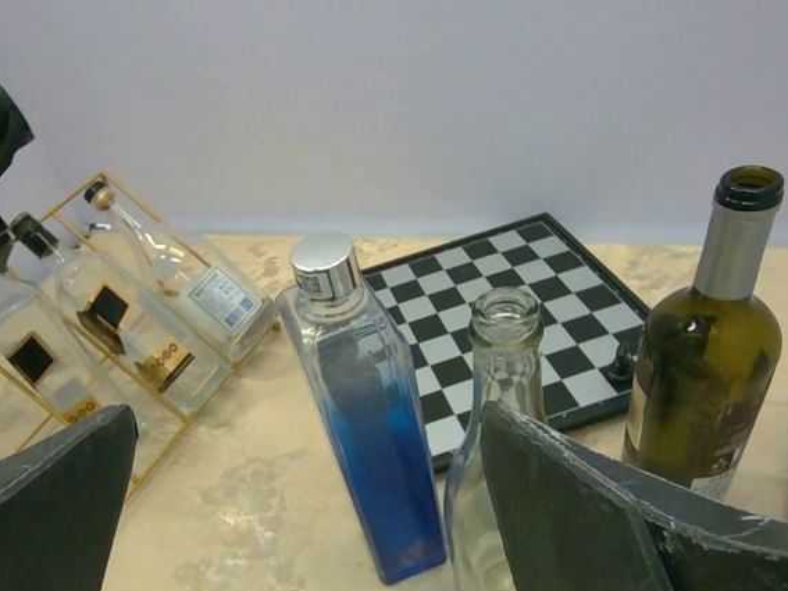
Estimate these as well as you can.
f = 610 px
The blue bottle at (343, 334), relative to the gripper: left side or right side?
Right
Sideways move to line up with the silver cap at (324, 260), please. [centimeters]
Right: 1.0cm
Estimate the straight-line distance from the gripper tips to the olive-green bottle at (708, 351). [centimeters]
Roughly 30.7cm
What advance is still needed to bring the fingertips level with the blue bottle at (343, 334)? [centimeters]
Roughly 13.8cm
